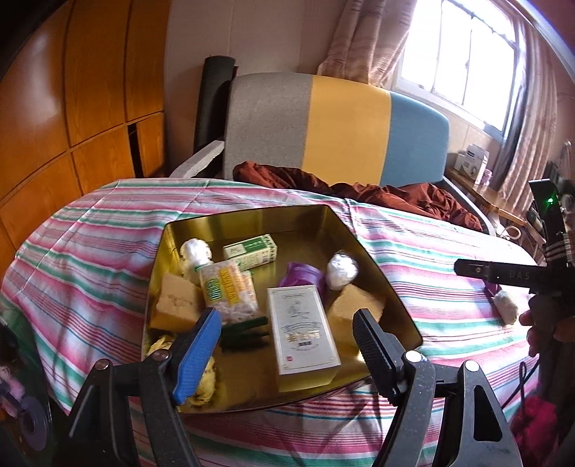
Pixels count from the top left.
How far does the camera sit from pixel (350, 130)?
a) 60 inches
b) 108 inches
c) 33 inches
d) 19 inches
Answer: c)
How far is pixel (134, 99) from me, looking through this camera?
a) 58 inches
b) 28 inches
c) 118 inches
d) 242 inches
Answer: b)
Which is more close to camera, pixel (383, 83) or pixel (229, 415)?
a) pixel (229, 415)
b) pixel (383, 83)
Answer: a)
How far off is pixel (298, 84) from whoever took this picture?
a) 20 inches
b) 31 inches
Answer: b)
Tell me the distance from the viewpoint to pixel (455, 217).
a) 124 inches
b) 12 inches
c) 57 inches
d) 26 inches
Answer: d)
